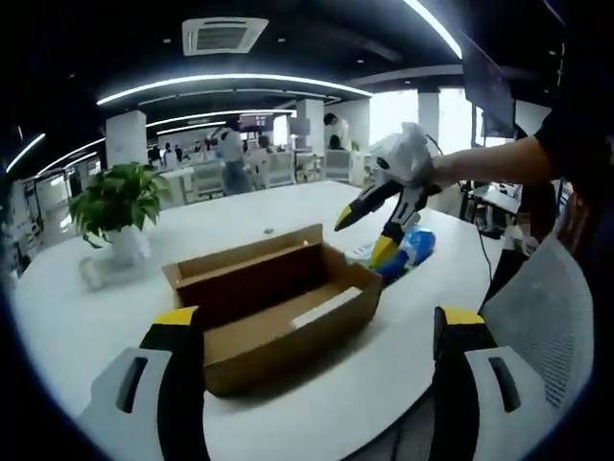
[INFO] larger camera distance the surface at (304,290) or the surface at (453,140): the surface at (453,140)
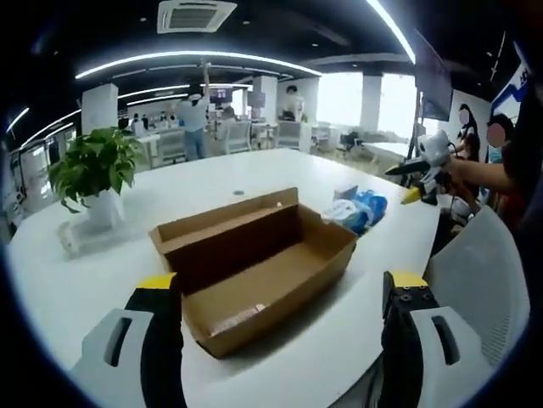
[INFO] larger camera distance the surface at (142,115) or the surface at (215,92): the surface at (142,115)
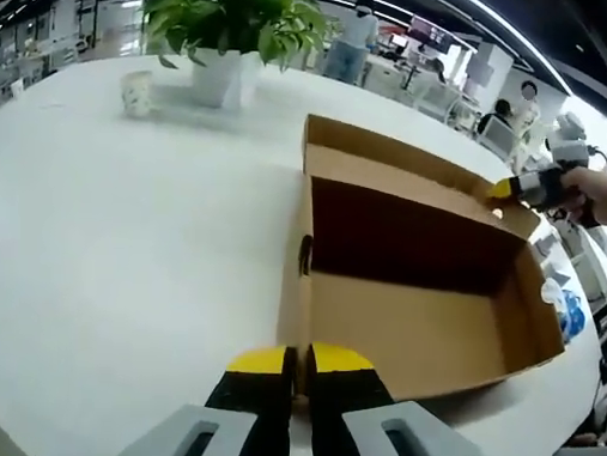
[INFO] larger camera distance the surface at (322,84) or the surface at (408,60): the surface at (408,60)
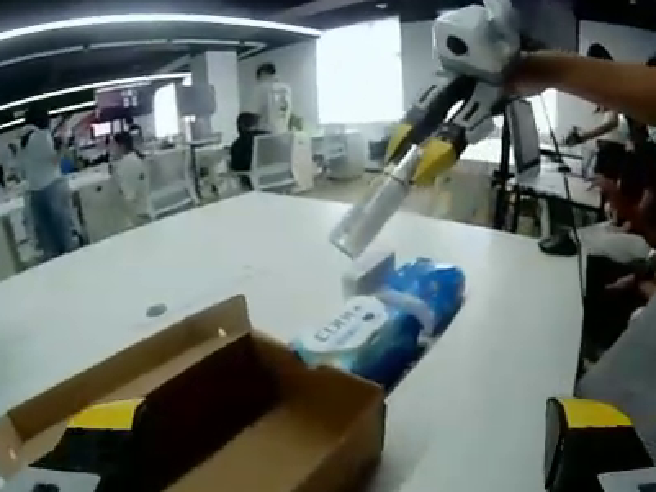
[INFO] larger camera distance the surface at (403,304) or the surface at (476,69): the surface at (403,304)
